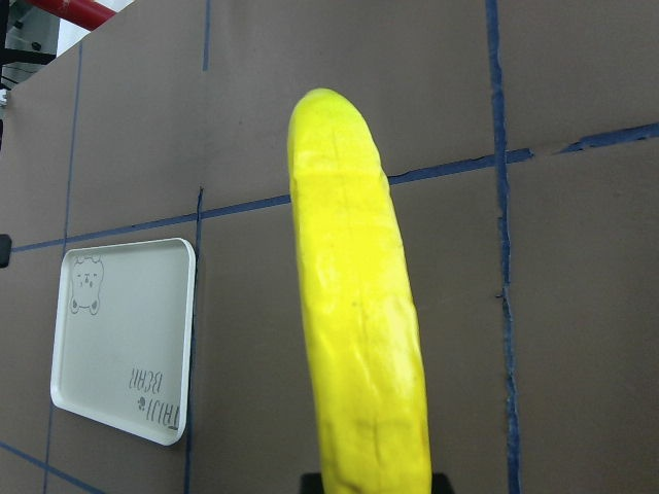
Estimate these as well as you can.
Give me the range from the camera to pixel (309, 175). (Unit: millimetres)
around 138 millimetres
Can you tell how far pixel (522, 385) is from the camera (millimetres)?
around 360 millimetres
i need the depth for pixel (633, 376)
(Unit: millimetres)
around 318 millimetres
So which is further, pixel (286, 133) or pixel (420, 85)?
pixel (286, 133)
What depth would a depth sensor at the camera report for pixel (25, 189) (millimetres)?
around 1035 millimetres
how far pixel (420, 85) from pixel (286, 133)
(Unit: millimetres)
around 171 millimetres
